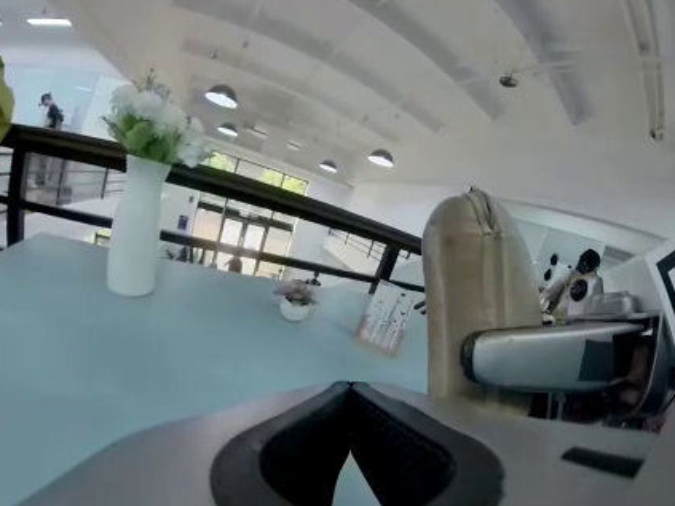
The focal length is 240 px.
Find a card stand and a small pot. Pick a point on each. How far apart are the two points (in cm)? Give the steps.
Card stand: at (386, 321), depth: about 50.3 cm
Small pot: at (299, 310), depth: about 47.6 cm
Gap in the image plane: about 18.4 cm
Depth gap = 50.3 - 47.6 = 2.7 cm
Distance = sqrt(gap in the image plane^2 + depth gap^2) = sqrt(18.4^2 + 2.7^2) = 18.6 cm
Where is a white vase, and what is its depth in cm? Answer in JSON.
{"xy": [134, 241], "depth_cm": 32.4}
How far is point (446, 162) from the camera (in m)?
4.423
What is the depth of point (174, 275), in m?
0.475
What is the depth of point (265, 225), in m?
6.168
